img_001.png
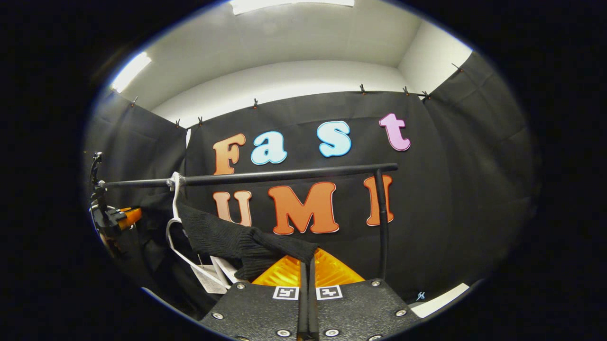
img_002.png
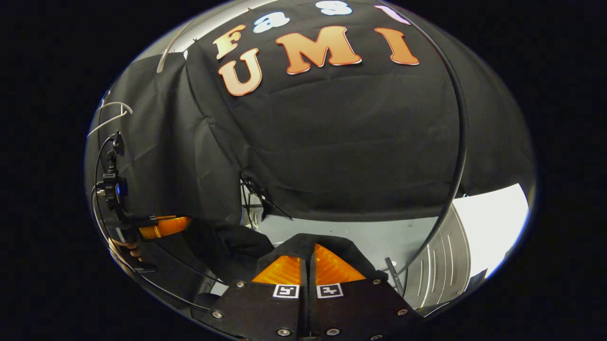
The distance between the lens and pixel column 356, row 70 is 0.52 meters.
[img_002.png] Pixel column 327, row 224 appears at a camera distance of 1.14 meters.
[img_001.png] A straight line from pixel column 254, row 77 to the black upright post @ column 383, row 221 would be 2.45 meters long.
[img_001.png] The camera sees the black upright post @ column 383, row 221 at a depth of 0.29 meters.
